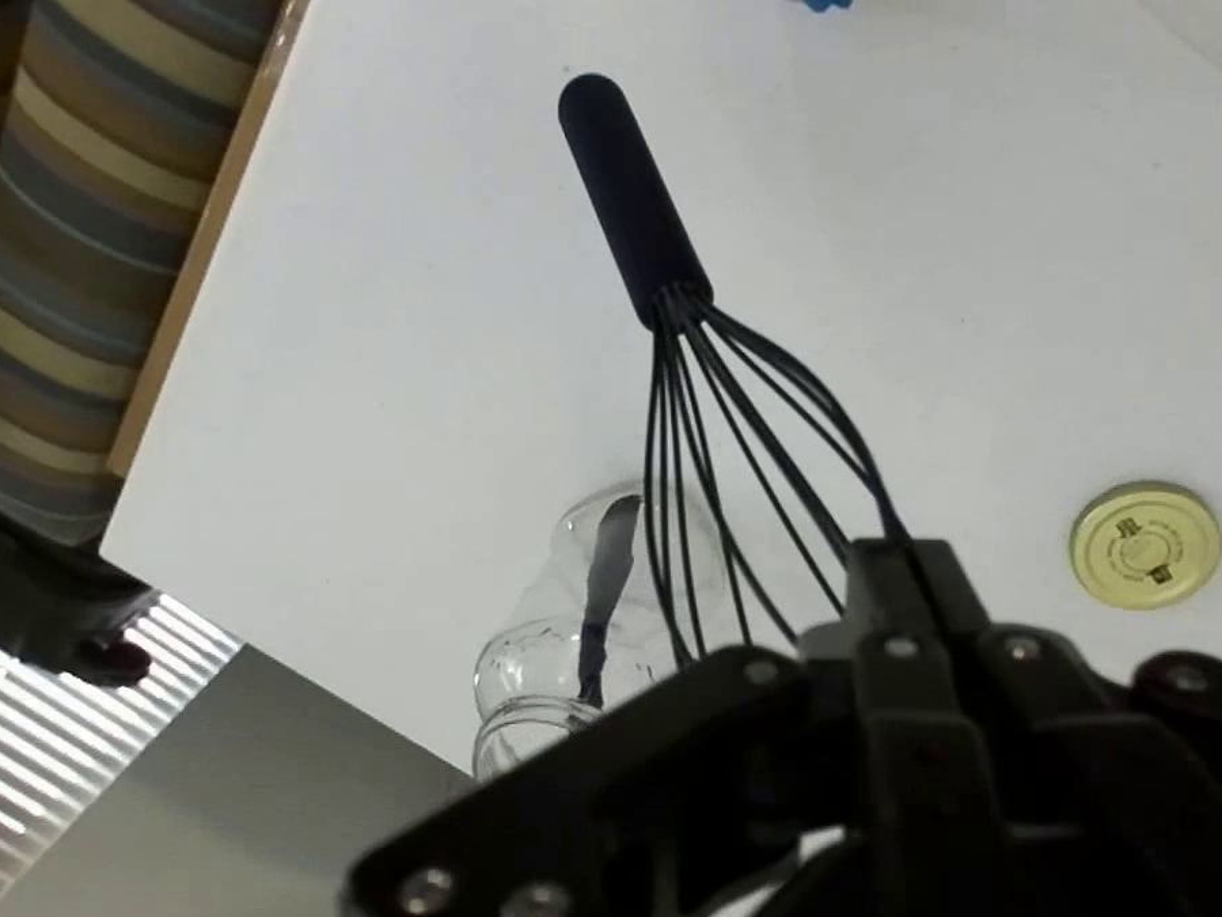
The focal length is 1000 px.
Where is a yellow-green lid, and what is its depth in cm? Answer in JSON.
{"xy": [1145, 538], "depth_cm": 47.3}
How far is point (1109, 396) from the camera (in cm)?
45.2
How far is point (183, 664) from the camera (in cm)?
108.4
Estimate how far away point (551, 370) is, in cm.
49.0
